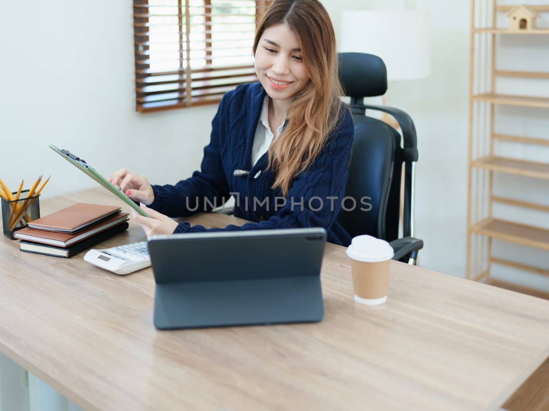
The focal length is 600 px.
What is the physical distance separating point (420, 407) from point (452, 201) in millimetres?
2472

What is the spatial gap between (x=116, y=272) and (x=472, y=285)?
0.82 m

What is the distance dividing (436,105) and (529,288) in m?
1.06

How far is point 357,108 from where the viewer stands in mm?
2008

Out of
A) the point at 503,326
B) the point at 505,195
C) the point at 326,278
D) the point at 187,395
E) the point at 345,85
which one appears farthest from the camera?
the point at 505,195

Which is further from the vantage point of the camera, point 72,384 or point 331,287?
point 331,287

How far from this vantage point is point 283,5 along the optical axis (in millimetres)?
1678

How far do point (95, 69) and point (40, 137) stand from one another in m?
0.32

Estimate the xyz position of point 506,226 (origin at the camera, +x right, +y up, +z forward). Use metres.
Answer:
(1.15, -0.10, 2.98)

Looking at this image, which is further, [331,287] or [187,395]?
[331,287]

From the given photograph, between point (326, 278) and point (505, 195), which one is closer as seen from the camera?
point (326, 278)

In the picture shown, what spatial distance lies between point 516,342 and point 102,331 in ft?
2.53

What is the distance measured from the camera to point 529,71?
2.83 metres

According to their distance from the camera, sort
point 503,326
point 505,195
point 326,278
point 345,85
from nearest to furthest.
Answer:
point 503,326, point 326,278, point 345,85, point 505,195

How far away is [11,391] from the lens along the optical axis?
2047 mm

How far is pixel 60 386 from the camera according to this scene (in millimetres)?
989

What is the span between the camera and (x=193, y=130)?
2523mm

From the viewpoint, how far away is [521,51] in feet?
9.32

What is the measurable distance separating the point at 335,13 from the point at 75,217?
204 centimetres

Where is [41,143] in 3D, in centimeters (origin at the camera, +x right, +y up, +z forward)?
(-78, 21, 203)

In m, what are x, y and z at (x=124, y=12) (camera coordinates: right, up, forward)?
(-0.54, 0.70, 2.19)

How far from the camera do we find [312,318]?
117 cm

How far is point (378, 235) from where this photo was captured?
195 cm
